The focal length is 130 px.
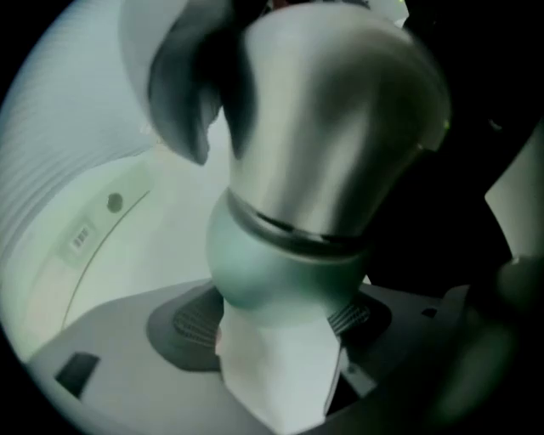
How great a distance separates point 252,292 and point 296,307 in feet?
0.072

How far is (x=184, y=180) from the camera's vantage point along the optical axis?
224mm

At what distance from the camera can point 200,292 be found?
5.7 centimetres

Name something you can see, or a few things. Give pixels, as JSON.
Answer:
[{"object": "travel cup", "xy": [332, 127]}]

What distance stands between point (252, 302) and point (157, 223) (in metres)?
0.169

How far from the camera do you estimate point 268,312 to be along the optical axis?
5.8 cm

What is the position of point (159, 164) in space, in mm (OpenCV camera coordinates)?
(-317, -145, 275)

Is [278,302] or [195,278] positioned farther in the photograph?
[195,278]

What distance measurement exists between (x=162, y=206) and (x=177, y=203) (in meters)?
0.024

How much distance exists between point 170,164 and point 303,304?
16.15 inches

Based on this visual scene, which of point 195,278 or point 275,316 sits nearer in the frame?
point 275,316

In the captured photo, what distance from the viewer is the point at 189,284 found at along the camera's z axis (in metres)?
0.061

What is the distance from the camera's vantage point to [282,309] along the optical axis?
2.15 inches

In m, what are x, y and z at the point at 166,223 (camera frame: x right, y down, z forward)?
(-0.142, 0.009, 0.142)

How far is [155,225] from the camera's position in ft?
0.443

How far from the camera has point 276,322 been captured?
62 mm

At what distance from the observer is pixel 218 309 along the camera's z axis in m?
0.068
